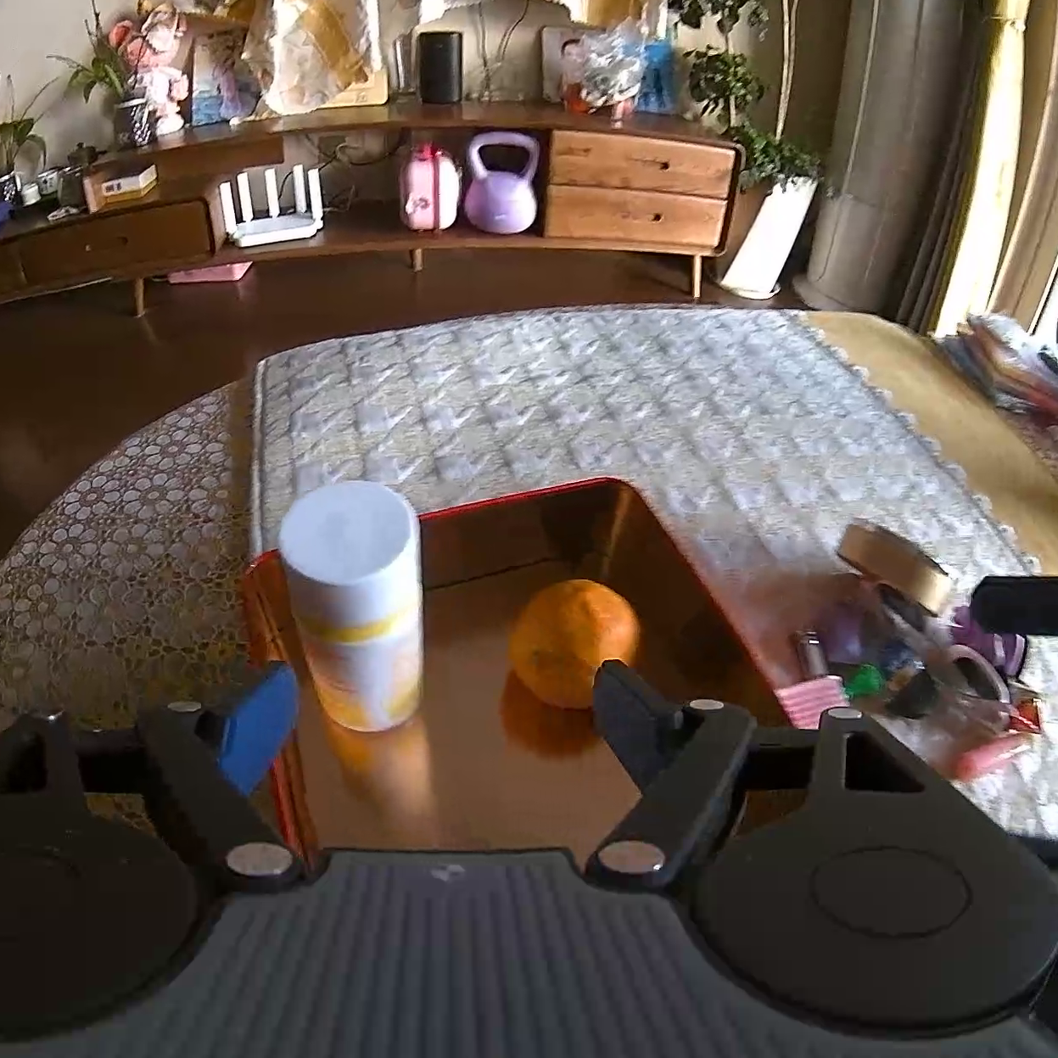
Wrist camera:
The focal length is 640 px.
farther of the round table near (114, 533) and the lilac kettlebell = the lilac kettlebell
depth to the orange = 234 mm
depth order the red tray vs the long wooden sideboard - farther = the long wooden sideboard
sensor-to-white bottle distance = 187 mm
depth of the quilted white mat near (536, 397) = 437 mm
